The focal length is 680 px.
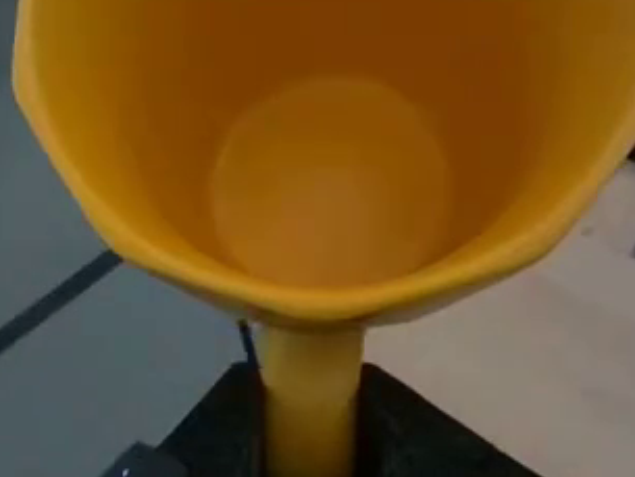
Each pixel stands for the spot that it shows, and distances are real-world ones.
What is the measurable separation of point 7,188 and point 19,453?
95.1 centimetres

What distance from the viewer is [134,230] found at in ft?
0.257

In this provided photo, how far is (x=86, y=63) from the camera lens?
10.2 cm

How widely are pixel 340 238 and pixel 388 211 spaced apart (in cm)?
1.1

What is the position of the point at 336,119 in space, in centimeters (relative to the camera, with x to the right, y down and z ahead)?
(0.3, -2.4, 14.0)

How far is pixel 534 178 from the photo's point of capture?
107 mm

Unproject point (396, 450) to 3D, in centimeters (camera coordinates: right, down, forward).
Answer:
(0.9, 2.4, 7.7)

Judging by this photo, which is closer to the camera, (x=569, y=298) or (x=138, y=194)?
(x=138, y=194)

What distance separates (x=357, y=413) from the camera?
0.092m

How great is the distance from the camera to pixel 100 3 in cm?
10.6

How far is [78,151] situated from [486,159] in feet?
0.243

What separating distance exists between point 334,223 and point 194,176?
0.029m

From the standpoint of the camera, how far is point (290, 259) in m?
0.130

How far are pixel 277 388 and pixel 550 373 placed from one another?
1.100ft

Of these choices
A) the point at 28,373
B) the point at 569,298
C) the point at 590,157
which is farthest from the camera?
the point at 28,373

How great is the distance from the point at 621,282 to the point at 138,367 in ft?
4.269

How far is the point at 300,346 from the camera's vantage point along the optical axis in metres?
0.091

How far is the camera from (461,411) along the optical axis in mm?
377

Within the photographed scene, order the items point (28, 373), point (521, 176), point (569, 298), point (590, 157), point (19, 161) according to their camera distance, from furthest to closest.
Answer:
1. point (19, 161)
2. point (28, 373)
3. point (569, 298)
4. point (521, 176)
5. point (590, 157)

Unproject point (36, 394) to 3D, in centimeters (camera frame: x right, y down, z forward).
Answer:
(-66.0, 36.5, 150.3)

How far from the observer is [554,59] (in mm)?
111

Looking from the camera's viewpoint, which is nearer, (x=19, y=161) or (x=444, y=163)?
(x=444, y=163)

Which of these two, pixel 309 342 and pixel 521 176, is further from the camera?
pixel 521 176
